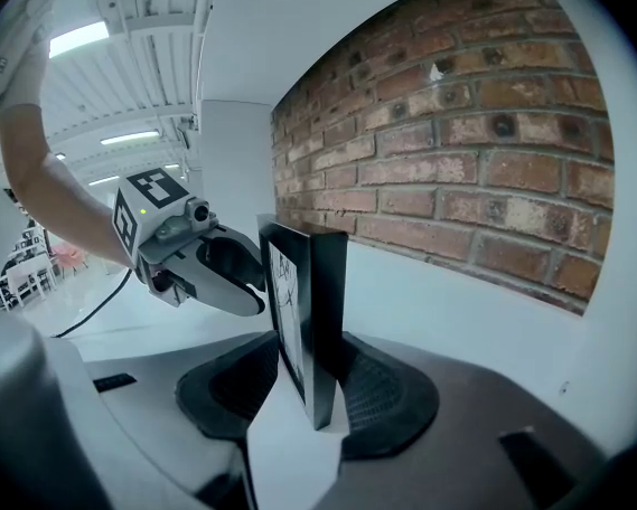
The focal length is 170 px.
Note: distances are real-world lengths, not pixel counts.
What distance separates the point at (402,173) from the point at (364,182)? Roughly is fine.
They're about 95 mm apart.
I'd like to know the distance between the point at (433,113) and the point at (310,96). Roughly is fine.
They're about 403 mm apart.
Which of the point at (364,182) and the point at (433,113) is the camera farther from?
The point at (364,182) is farther.
